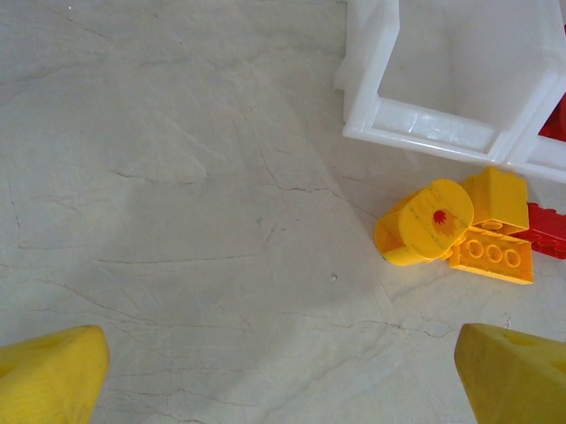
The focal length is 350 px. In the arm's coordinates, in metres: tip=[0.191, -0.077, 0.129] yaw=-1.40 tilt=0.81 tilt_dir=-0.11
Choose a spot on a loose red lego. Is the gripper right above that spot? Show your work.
Loose red lego: at (548, 231)
Where the gripper would land: (224, 335)
Error right in the picture ≈ 0.218 m
Error up in the picture ≈ 0.064 m
Picture right, in the arm's axes = (cos(yaw), sin(yaw)) = (cos(-1.40), sin(-1.40)) = (0.170, -0.985)
Picture up, in the arm's axes = (-sin(yaw), cos(yaw)) = (0.985, 0.170)
Move = error right × picture right + error up × picture up = 0.218 × (0.170, -0.985) + 0.064 × (0.985, 0.170) = (0.100, -0.204) m
New position = tip + move = (0.191, -0.077) + (0.100, -0.204) = (0.291, -0.281) m
Distance to move = √(0.100² + (-0.204)²) = 0.227 m
Lined up (within 0.02 m)? 0.227 ≥ 0.02, so no
